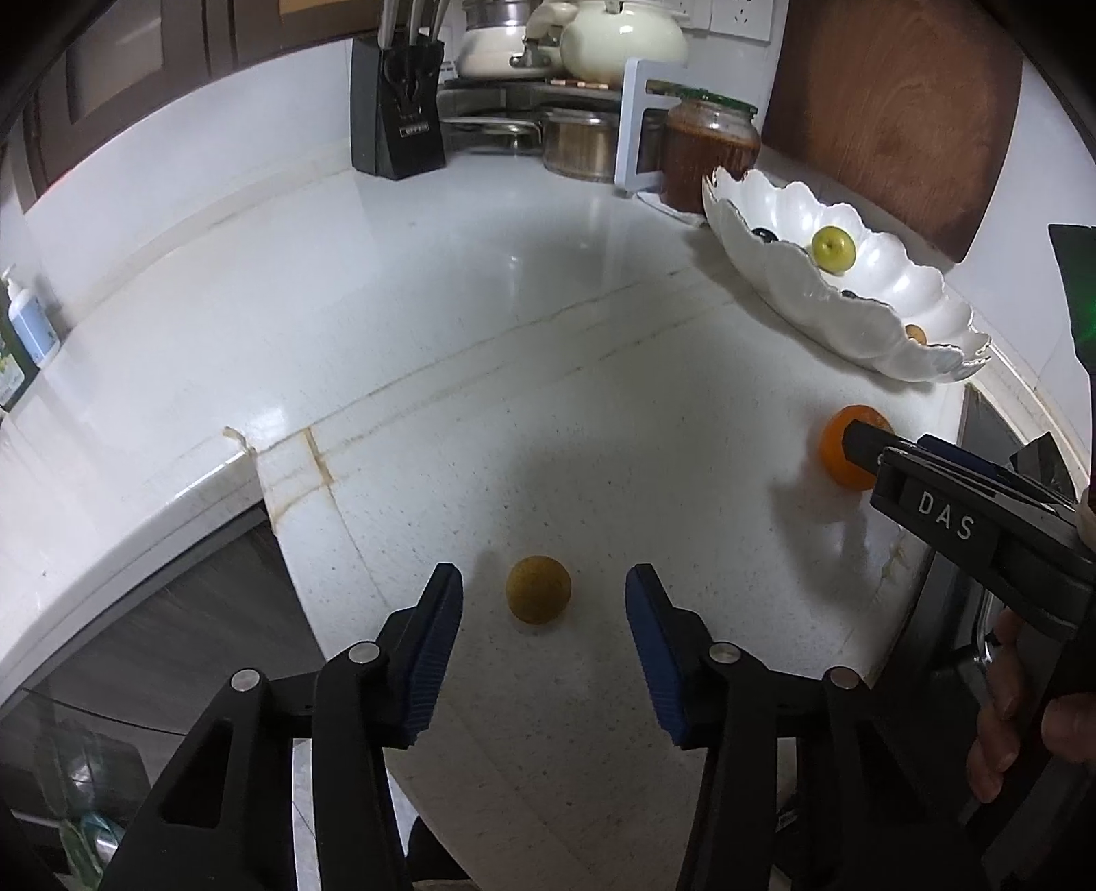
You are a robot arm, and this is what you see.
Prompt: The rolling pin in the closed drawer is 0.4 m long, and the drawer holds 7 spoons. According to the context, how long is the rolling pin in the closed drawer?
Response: The rolling pin is 0.4 m long.

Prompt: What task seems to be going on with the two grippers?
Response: Picking up round fruits

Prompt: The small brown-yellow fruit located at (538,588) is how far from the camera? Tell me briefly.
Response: 5.2 inches from the camera.

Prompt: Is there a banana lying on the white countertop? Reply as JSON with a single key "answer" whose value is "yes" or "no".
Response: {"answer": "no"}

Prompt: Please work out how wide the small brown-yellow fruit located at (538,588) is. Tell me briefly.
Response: About 0.9 inches.

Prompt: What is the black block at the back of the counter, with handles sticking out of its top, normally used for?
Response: It is normally used for storing kitchen knives.

